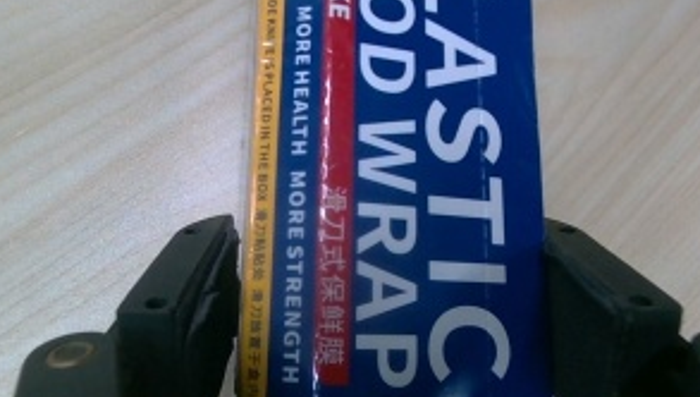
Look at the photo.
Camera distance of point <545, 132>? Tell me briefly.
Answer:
Maybe 155 millimetres.
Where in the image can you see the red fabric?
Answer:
I can't find the red fabric in this picture.
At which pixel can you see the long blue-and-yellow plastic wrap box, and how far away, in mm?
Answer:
<404, 173>, 73 millimetres
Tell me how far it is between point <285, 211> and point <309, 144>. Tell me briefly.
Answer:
Somewhere around 10 millimetres.
